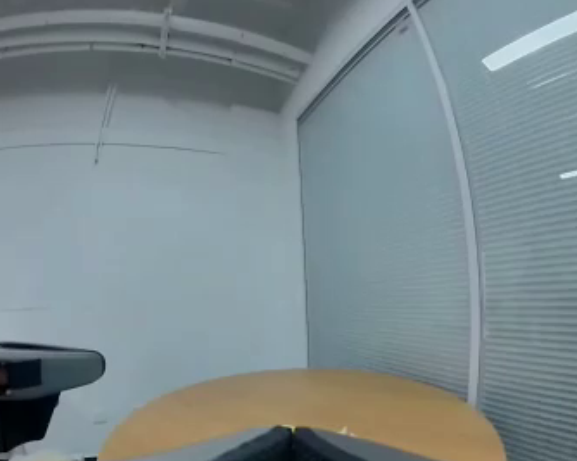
Where in the image can you see the table?
[396, 411]
